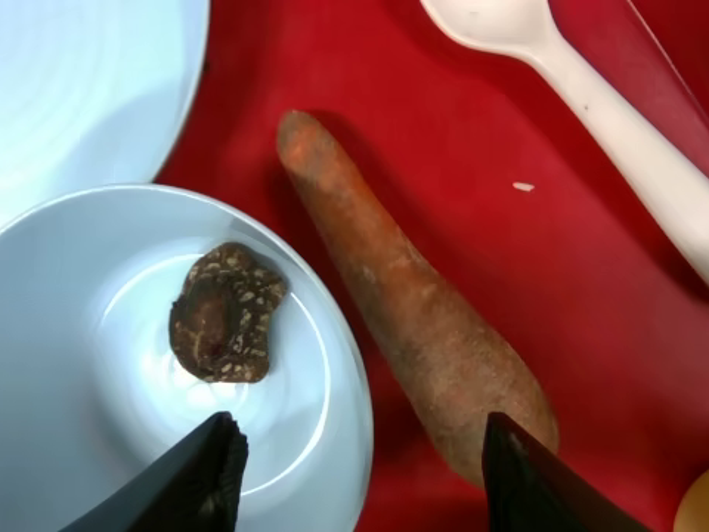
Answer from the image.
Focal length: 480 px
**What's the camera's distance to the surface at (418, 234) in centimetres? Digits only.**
15.8

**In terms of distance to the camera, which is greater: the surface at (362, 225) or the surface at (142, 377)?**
surface at (142, 377)

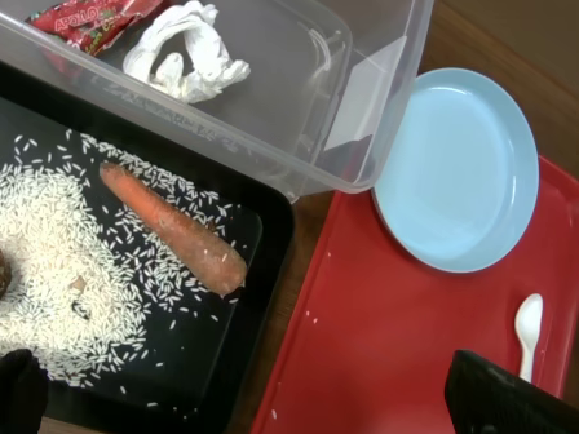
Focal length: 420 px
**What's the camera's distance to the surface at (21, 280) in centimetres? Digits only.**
26.2

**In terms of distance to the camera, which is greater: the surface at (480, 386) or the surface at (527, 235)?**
surface at (527, 235)

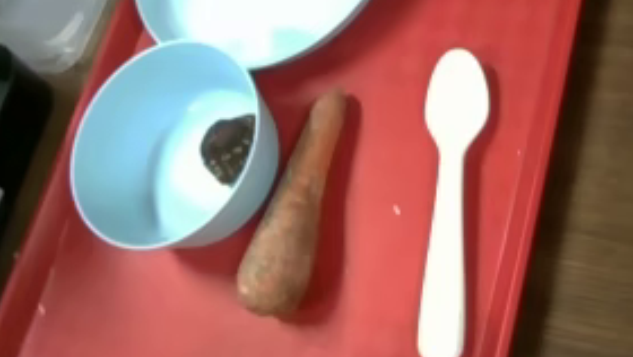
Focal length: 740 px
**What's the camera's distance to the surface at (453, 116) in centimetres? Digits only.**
37.4

